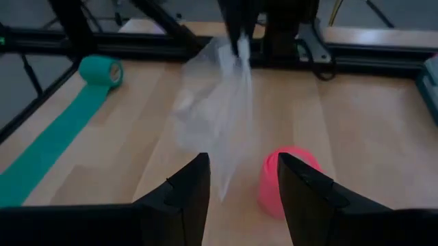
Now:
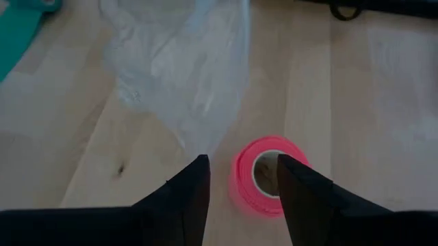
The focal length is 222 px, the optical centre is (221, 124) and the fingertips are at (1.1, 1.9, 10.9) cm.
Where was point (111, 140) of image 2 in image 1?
[162, 167]
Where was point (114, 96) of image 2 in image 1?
[163, 137]
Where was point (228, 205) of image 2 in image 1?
[258, 209]
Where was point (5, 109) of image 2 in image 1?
[80, 150]
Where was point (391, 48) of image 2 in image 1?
[364, 96]
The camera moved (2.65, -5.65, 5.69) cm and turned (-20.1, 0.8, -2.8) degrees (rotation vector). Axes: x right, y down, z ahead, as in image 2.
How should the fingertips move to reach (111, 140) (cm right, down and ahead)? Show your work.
In image 1: (162, 167)
Lens distortion: small
With the camera's turn undone = (162, 167) rotated by (20.1, -0.8, 2.8) degrees = (159, 85)
Disparity in y = 85 − 140 = -55 px
Pixels from centre = 85 − 124 = -39 px
Depth = (focal length × move down − pixels from centre × move ahead) ÷ disparity = (222 × (-5.65) − (-39) × 5.69) ÷ (-55) = (-1254.3 − (-221.91)) ÷ (-55) = -1032.39 ÷ (-55) = 18.8 cm
Right of the camera = (x − centre x) × depth ÷ focal length = (111 − 221) × 18.8 ÷ 222 = -9.3 cm
Down from the camera = (y − centre y) × depth ÷ focal length = (140 − 124) × 18.8 ÷ 222 = 1.4 cm
Offset = (right, down, depth) − fingertips = (-9.3, 1.4, 18.8) − (1.1, 1.9, 10.9) = (-10.4, -0.5, 7.9) cm
Is that point where the fingertips would close? no
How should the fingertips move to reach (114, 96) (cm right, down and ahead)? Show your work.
In image 1: (163, 137)
Lens distortion: small
With the camera's turn undone = (163, 137) rotated by (20.1, -0.8, 2.8) degrees = (158, 54)
Disparity in x = 158 − 114 = 44 px
Pixels from centre = 158 − 221 = -63 px
Depth = (focal length × move right − pixels from centre × move ahead) ÷ disparity = (222 × 2.65 − (-63) × 5.69) ÷ 44 = (588.3 − (-358.47)) ÷ 44 = 946.77 ÷ 44 = 21.5 cm
Right of the camera = (x − centre x) × depth ÷ focal length = (114 − 221) × 21.5 ÷ 222 = -10.4 cm
Down from the camera = (y − centre y) × depth ÷ focal length = (96 − 124) × 21.5 ÷ 222 = -2.7 cm
Offset = (right, down, depth) − fingertips = (-10.4, -2.7, 21.5) − (1.1, 1.9, 10.9) = (-11.5, -4.6, 10.6) cm
Is that point where the fingertips would close? no
